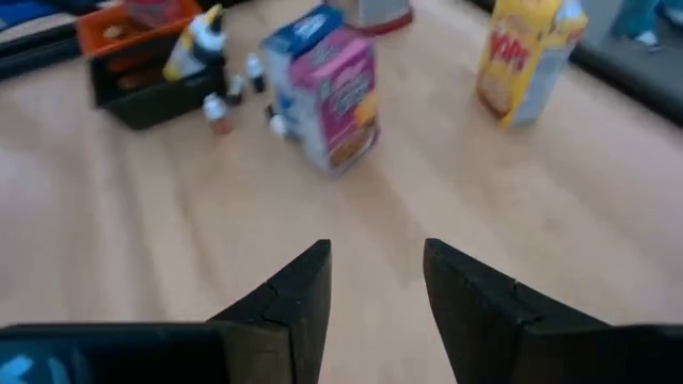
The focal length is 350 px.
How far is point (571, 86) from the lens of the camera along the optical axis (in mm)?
423

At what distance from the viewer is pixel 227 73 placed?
0.487m

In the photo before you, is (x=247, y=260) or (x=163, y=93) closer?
(x=247, y=260)

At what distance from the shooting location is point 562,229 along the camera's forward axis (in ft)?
1.029

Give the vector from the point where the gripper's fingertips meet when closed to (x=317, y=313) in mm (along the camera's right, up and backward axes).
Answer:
(-16, -8, 31)

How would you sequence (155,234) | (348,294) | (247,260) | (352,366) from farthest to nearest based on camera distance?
(155,234), (247,260), (348,294), (352,366)

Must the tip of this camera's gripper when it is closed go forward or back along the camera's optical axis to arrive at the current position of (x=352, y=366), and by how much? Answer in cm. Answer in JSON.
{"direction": "forward", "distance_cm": 15.0}

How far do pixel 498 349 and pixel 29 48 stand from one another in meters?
0.749

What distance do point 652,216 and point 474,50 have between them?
295mm

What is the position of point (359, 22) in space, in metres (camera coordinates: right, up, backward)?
(0.024, 0.247, -0.493)

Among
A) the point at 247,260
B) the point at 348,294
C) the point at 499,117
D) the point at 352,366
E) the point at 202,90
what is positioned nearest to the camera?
the point at 352,366

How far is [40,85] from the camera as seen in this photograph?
504 mm

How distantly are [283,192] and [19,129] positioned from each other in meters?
0.385

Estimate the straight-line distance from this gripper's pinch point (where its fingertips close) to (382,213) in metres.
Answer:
0.229

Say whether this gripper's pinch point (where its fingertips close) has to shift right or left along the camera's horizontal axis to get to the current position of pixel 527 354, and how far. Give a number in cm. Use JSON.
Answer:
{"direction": "right", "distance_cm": 1.9}

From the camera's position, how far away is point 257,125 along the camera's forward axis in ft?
1.381

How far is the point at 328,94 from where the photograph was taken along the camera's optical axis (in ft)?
0.924

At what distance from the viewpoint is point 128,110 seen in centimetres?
40.1

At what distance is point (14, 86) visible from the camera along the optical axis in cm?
50.7

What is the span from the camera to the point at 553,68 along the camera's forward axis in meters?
0.319

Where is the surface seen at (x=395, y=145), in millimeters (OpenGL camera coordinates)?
(59, 55, -386)

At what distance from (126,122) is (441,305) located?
446mm

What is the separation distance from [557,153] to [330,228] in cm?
25.6

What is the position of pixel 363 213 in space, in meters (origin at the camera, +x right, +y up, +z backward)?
(0.020, -0.019, -0.337)

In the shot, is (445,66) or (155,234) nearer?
(155,234)

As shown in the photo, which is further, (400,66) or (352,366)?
(400,66)

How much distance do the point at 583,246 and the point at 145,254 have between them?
1.324ft
